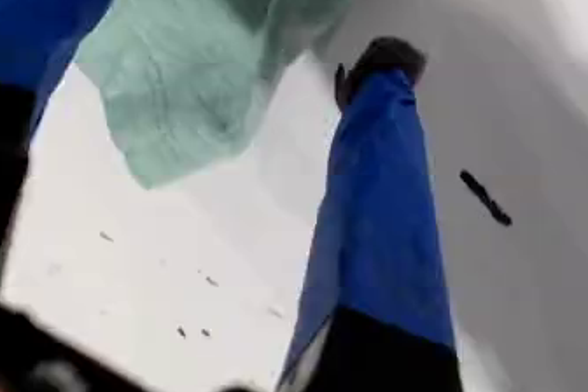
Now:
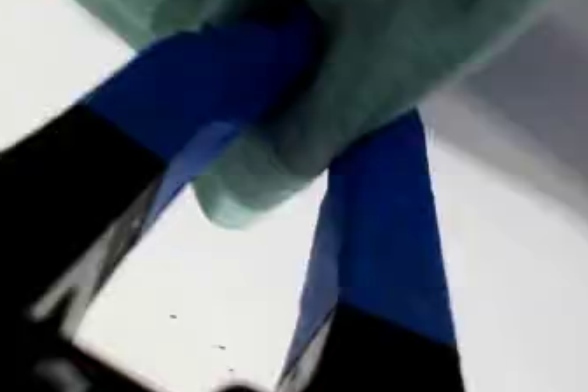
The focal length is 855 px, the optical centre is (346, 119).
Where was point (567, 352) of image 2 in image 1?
[180, 198]
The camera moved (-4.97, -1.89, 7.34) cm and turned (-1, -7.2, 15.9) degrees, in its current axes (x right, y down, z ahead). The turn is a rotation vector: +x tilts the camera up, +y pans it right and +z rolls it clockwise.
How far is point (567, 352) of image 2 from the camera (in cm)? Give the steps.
In image 1: (180, 198)
Lens distortion: small
With the camera's turn undone = (180, 198) rotated by (1, 7.2, -15.9) degrees = (314, 209)
Shift in x = 314 − 567 = -253 px
Pixels from centre = 314 − 346 = -32 px
Depth = (focal length × move right − pixels from centre × move ahead) / shift = (855 × (-4.97) − (-32) × 7.34) / (-253) = (-4249.35 − (-234.88)) / (-253) = -4014.47 / (-253) = 15.9 cm
